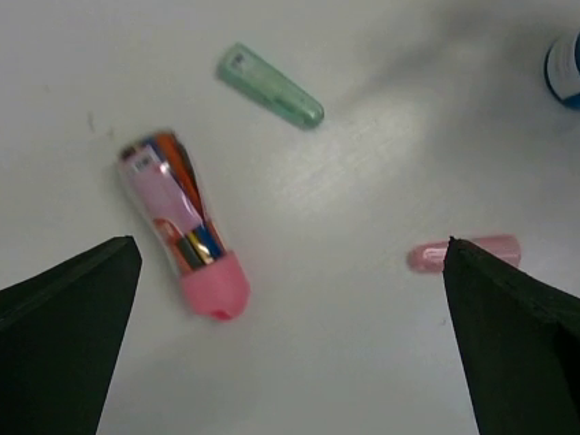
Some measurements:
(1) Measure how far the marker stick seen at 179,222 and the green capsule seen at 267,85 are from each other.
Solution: 11.8 cm
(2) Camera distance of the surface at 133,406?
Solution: 38.0 cm
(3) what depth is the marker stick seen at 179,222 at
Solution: 34.8 cm
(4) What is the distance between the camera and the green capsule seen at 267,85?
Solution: 38.3 cm
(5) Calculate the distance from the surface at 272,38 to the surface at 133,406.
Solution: 28.2 cm
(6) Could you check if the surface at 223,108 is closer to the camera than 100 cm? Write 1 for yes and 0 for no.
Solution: 1
